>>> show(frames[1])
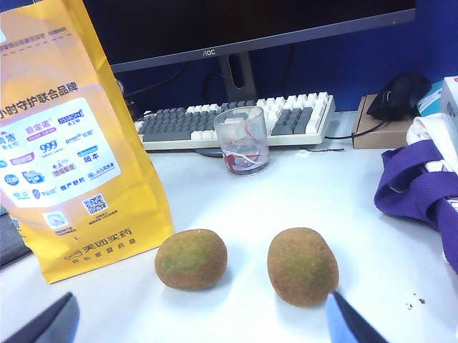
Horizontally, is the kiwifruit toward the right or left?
right
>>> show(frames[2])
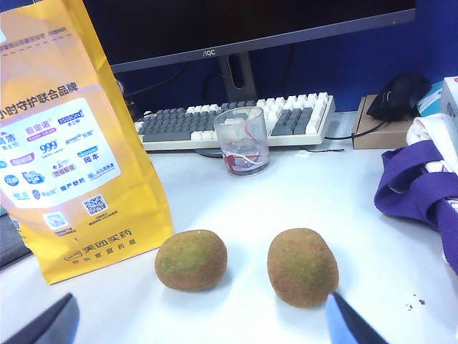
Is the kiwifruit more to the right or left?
right
